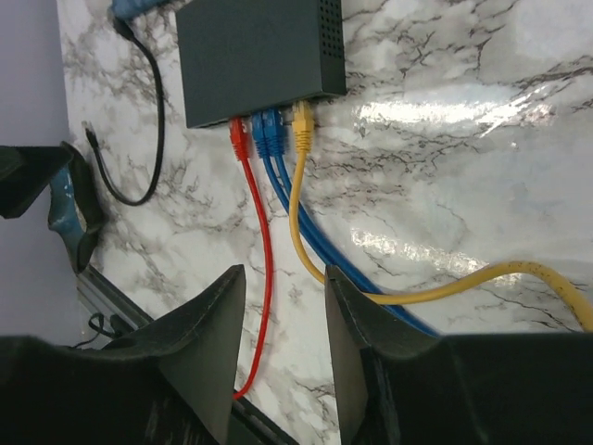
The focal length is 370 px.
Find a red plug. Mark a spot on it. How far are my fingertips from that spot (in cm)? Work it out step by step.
Where the fingertips would meet: pixel (284, 272), depth ≈ 14.9 cm
Red plug: pixel (239, 139), depth ≈ 29.3 cm
Forward = object depth − fingertip depth = 29.3 − 14.9 = 14.4 cm
Right of the fingertips ≈ -4.2 cm
Down from the fingertips ≈ -8.8 cm
Straight-line distance = √(forward² + right² + down²) = √(14.4² + (-4.2)² + (-8.8)²) = 17.4 cm
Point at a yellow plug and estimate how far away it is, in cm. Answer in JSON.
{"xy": [303, 124], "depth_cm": 24.1}
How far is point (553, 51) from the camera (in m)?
0.16
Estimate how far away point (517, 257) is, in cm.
18.1
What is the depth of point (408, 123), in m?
0.21
